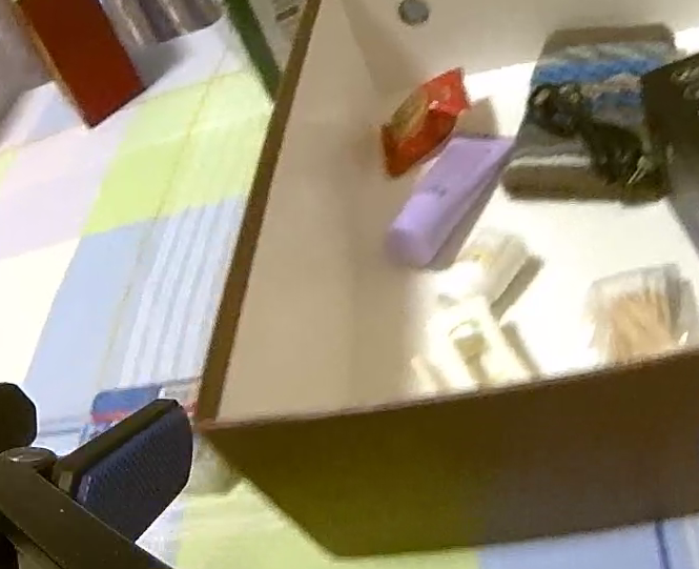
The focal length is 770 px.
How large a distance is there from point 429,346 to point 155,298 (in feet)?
0.647

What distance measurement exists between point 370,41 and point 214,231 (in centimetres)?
16.4

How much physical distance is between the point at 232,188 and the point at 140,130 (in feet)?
0.524

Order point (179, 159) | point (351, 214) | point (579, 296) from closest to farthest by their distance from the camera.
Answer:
point (579, 296) → point (351, 214) → point (179, 159)

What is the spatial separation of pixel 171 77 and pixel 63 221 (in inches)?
7.17

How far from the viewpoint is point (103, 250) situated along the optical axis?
0.552 meters

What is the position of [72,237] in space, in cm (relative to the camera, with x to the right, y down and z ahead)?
(-21.3, -3.3, 57.8)

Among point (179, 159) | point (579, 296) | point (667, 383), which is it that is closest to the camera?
point (667, 383)

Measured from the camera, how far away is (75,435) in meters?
0.440

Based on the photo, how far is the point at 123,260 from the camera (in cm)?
53.6

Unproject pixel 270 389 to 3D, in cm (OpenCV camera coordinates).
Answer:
(-3.1, 4.1, 30.6)

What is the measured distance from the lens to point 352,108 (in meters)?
0.476

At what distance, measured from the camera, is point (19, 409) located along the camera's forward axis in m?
0.175

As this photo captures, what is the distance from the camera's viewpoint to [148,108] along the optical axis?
67.3 cm

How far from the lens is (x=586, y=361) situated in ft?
1.145

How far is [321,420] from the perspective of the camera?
0.788ft

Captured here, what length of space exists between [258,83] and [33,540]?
0.589 meters

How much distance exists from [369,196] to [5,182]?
400 millimetres

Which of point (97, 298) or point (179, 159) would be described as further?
point (179, 159)

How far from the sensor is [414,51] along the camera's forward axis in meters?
0.513

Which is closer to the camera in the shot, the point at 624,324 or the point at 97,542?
the point at 97,542

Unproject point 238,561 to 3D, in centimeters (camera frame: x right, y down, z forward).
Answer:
(-5.4, 12.8, 34.9)

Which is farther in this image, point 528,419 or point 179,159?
point 179,159
